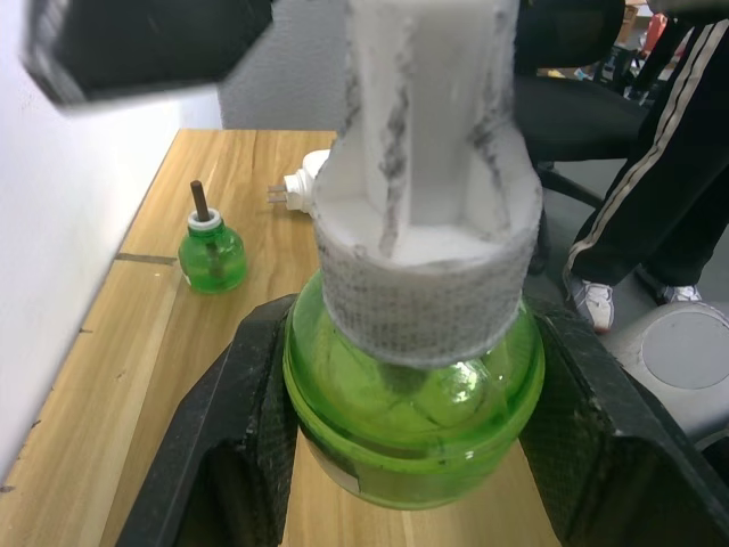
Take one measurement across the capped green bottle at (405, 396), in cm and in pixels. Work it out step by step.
Physical span ≈ 3.7 cm
Edge pixels: (285, 379), (531, 415)
Apparent span = sqrt((531 - 285)^2 + (415 - 379)^2) = 249 px
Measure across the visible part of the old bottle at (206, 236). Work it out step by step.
Physical span ≈ 3.5 cm
Edge pixels: (182, 241), (235, 231)
Apparent span = sqrt((235 - 182)^2 + (241 - 231)^2) = 54 px
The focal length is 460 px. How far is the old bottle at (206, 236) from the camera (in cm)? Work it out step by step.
Depth = focal length * physical span / apparent span = 460 * 3.5 / 54 = 29.8 cm
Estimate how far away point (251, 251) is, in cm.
37.1
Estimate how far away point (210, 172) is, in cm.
44.9
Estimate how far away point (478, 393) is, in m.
0.063
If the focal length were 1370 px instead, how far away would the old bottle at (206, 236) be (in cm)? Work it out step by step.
Depth = focal length * physical span / apparent span = 1370 * 3.5 / 54 = 88.8 cm
